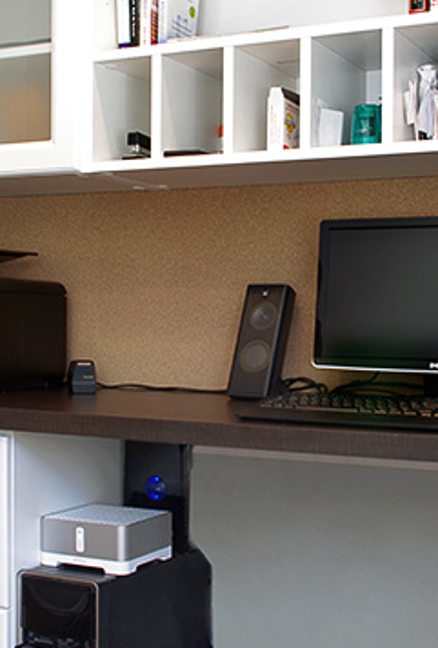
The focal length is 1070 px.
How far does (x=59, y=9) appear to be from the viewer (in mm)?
2301

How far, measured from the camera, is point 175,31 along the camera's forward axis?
91.9 inches

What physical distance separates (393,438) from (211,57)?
0.96 meters

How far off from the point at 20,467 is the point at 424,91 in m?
1.08

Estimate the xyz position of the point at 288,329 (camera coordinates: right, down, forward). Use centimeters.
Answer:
(15, 1, 240)

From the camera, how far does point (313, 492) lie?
244 cm

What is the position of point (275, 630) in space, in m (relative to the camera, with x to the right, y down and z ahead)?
(0.13, 0.70, 2.50)

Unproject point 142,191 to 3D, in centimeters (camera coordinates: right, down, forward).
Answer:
(-19, -33, 264)

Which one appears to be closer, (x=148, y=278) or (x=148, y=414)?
(x=148, y=414)

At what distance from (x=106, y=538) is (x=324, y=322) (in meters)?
0.63

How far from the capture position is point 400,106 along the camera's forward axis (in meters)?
2.06

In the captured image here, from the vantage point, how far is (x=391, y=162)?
215cm

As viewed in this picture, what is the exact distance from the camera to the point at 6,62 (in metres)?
2.41

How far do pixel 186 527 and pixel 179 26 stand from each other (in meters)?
1.17

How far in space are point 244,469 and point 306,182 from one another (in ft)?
2.23

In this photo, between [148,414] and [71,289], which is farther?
[71,289]

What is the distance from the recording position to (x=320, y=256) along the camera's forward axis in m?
2.30

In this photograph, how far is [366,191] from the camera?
237 centimetres

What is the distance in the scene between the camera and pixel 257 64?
2.24 m

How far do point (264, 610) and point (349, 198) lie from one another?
97 cm

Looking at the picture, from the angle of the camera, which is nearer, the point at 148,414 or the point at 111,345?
the point at 148,414
